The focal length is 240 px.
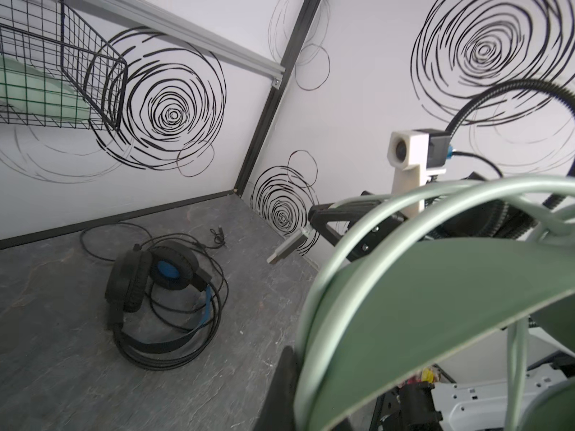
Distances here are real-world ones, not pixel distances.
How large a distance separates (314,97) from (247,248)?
1.554 ft

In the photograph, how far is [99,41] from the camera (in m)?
0.43

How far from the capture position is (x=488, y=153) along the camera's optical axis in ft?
1.75

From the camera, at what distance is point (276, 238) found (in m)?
0.82

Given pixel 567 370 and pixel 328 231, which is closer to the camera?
pixel 328 231

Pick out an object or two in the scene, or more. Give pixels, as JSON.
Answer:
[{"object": "black headset", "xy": [155, 276]}, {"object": "green headband", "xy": [446, 298]}]

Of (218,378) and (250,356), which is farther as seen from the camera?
(250,356)

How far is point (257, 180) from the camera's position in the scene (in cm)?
92.7

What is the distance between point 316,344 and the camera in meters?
0.07

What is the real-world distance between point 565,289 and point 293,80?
0.82 meters

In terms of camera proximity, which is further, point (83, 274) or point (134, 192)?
point (134, 192)

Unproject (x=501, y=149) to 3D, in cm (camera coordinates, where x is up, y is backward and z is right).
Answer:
(14.2, -51.9, 48.9)

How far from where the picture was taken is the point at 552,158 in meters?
0.48

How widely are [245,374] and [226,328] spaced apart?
0.10 meters

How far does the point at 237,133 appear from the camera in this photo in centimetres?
79.6

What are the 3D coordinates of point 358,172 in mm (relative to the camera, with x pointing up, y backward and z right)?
(119, -710, 215)

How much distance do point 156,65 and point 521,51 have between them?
75.0 centimetres

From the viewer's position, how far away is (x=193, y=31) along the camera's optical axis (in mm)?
488
